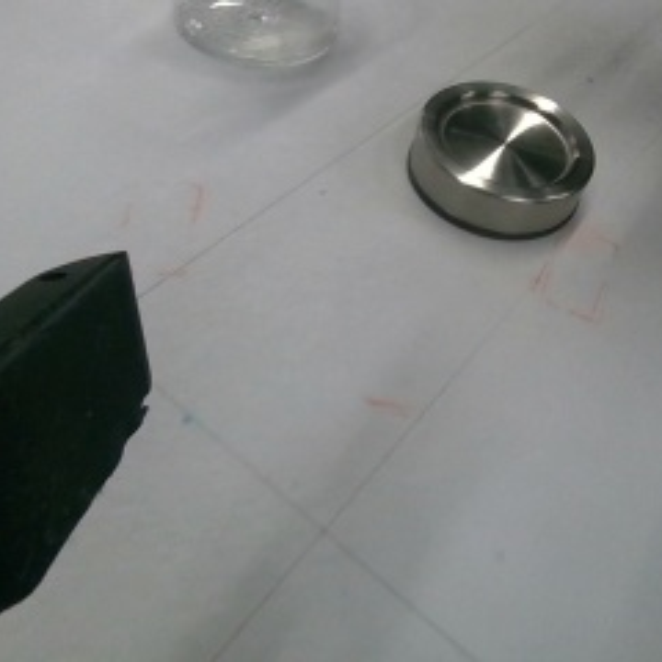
At which pixel can you see the lid, and how far away, in millimetres? column 500, row 158, 226 mm
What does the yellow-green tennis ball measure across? I can't tell, because I don't see any yellow-green tennis ball.
